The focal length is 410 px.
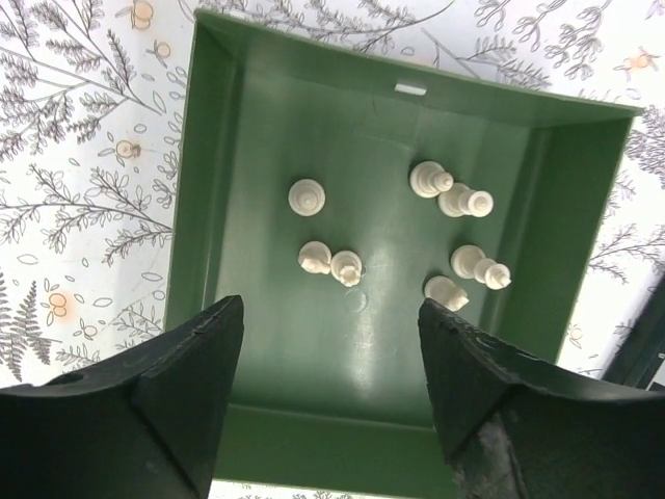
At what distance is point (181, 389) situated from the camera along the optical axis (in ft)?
0.293

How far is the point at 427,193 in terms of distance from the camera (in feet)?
0.720

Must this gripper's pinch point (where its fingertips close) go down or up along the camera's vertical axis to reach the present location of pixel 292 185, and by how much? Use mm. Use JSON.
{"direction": "up", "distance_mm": 57}

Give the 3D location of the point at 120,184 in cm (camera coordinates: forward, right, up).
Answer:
(21.7, -11.6, 3.7)

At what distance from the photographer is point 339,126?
219 millimetres

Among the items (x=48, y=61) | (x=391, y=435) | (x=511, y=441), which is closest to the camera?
(x=511, y=441)

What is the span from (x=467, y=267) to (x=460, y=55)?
4.55 inches

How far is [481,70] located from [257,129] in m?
0.127

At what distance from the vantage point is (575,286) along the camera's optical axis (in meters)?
0.185

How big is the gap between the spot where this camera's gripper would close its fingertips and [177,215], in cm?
7.3

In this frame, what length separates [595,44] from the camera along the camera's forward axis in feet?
0.729

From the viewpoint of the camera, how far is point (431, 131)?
223 millimetres

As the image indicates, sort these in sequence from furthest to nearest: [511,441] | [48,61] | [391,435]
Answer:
[391,435]
[48,61]
[511,441]

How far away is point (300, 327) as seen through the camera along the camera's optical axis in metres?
0.239

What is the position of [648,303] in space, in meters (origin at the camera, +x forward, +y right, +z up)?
(0.253, 0.199, -0.031)

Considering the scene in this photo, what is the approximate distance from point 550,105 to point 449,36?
0.248 feet

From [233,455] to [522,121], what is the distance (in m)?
0.230

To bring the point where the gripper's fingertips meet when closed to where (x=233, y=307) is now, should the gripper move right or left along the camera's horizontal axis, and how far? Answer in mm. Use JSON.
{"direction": "left", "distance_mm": 31}

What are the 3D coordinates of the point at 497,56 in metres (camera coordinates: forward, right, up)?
(0.220, 0.089, 0.108)

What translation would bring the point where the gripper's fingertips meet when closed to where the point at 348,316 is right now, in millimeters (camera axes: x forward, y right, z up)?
(90, 11, -18)

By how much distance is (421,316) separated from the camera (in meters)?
0.143

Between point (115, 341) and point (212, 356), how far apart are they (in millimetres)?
155

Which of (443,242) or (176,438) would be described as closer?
(176,438)

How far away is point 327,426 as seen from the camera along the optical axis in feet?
0.795

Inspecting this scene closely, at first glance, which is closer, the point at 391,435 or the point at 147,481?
the point at 147,481

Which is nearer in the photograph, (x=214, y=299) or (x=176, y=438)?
(x=176, y=438)

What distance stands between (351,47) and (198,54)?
0.088 metres
